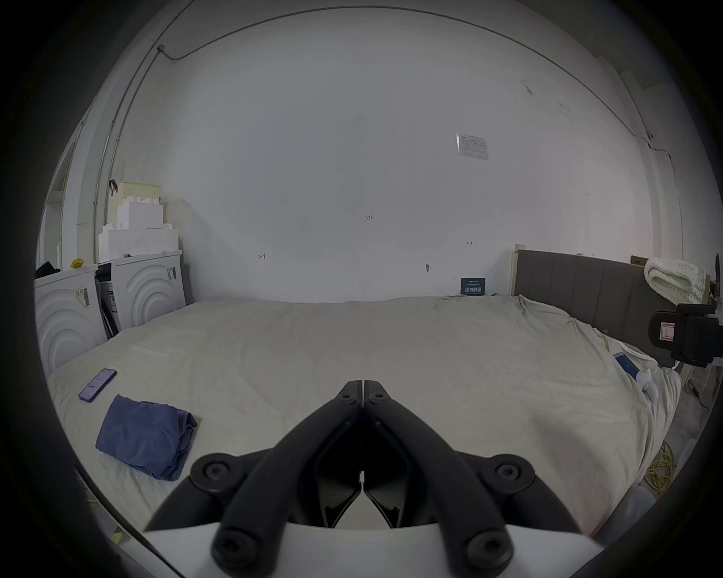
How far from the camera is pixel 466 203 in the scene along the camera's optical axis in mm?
1117

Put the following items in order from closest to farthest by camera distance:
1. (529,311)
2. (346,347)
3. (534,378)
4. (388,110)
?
(534,378) < (346,347) < (529,311) < (388,110)

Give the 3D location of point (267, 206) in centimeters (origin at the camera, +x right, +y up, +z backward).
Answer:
(-55.9, 49.7, -112.4)

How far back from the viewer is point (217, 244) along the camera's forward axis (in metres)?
1.166

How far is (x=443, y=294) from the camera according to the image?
1227 mm

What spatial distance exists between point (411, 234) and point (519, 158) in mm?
1019

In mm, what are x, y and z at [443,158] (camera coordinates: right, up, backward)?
(486, 788, -1061)

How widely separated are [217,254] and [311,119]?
1047 millimetres

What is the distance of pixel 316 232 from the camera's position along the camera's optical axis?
115.9 cm

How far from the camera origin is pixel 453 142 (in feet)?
3.393

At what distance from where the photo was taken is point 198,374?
1.368 ft

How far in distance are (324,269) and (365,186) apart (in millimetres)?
526

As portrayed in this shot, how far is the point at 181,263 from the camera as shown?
112.1 cm

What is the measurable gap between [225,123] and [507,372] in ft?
6.526

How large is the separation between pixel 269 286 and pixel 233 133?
109.8cm

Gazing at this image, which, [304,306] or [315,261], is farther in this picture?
[315,261]

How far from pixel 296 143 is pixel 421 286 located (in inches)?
45.17

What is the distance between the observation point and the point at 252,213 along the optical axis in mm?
1131

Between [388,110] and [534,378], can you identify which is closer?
[534,378]

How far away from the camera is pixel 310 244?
46.11 inches

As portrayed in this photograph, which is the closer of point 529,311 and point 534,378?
point 534,378

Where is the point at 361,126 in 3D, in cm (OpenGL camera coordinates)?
(-0.4, 96.8, -102.2)

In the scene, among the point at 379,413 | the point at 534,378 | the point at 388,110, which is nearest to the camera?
the point at 379,413
